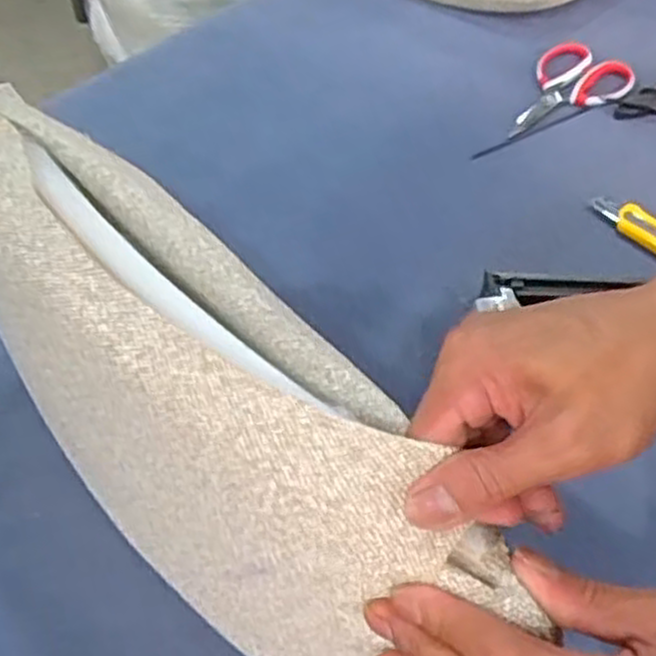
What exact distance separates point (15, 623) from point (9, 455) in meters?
0.120

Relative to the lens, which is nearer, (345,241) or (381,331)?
(381,331)

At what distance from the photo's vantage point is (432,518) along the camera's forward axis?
278 mm

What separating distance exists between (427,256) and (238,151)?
22.3 cm

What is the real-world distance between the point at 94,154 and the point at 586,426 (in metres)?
0.292

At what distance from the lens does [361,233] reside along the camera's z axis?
73.5 cm

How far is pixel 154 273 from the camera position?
0.380 meters

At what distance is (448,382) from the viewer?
0.921 feet

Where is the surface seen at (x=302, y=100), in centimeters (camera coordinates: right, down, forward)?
(-2.4, -23.7, 88.1)

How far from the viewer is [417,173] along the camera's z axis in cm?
79.2

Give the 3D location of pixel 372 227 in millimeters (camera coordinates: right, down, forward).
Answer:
(42, -90, 739)

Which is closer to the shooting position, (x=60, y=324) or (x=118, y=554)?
(x=60, y=324)

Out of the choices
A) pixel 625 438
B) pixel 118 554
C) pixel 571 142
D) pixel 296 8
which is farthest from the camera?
pixel 296 8

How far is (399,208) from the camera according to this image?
0.759 metres

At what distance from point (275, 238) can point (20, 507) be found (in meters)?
0.308

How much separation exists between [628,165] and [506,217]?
14.4cm

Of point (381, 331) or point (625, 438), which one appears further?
point (381, 331)

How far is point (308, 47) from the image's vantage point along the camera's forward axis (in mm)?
949

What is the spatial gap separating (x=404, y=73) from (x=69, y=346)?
0.649 meters

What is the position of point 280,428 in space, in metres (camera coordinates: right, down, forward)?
(-0.017, 0.038, 0.304)

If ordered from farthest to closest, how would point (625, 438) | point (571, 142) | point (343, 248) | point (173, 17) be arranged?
1. point (173, 17)
2. point (571, 142)
3. point (343, 248)
4. point (625, 438)

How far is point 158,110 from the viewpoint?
826 millimetres

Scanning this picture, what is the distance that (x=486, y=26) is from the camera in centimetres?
97.5
